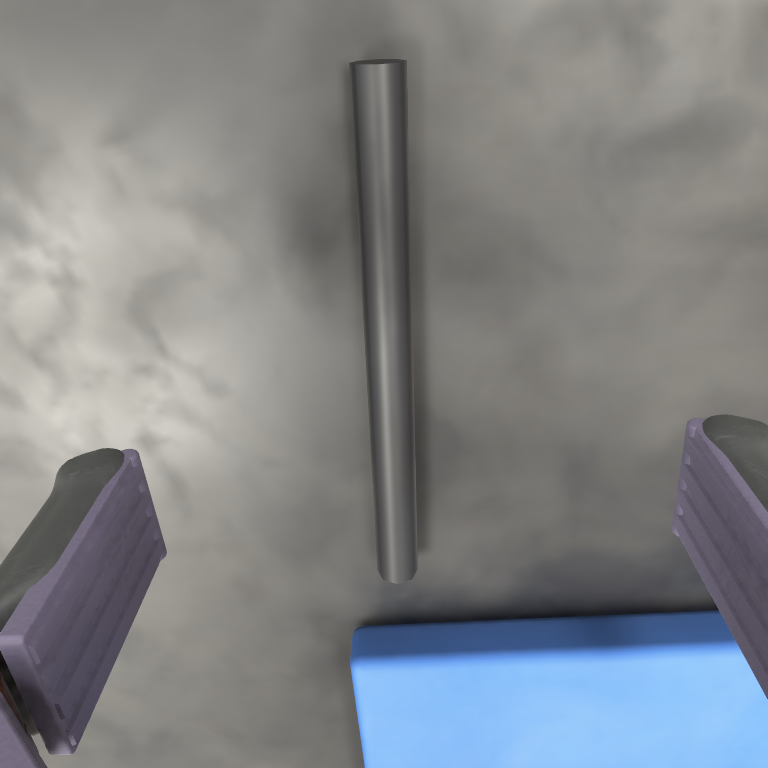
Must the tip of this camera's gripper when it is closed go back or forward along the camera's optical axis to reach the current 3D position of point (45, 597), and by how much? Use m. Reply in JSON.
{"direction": "back", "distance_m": 0.035}

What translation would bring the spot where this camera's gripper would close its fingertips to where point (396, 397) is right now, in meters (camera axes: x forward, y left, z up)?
(0.049, 0.002, 0.015)

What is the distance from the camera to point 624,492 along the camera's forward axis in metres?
0.211

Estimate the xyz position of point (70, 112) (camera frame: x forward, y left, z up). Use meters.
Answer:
(0.163, 0.070, 0.061)

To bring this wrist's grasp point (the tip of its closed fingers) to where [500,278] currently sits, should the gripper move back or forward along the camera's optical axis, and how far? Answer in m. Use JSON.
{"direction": "forward", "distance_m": 0.046}

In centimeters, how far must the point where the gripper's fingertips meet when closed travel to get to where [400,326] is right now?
5.2

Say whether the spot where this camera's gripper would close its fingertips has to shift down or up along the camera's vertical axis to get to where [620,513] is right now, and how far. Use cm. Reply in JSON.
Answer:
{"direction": "down", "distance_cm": 1.9}

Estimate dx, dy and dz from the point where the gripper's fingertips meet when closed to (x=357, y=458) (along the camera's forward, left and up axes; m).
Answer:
(0.072, 0.013, -0.002)

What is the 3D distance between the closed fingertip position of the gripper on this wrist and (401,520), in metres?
0.071

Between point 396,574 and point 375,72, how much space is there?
0.135 metres

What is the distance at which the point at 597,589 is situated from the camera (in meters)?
0.230

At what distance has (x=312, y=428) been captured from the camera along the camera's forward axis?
0.202 metres

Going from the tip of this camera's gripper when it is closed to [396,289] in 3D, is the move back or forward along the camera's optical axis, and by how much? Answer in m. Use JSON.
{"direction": "forward", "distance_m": 0.036}

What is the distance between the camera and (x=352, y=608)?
0.771 feet

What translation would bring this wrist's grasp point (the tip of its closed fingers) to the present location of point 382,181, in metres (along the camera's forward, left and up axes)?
(0.023, 0.005, 0.063)

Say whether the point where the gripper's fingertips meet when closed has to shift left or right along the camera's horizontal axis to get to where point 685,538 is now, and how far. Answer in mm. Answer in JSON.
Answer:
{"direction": "right", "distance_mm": 48}

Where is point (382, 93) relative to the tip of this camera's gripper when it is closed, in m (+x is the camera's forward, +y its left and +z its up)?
(0.014, 0.005, 0.078)

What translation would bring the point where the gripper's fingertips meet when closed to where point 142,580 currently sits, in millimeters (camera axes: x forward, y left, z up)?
(-6, 48, -16)
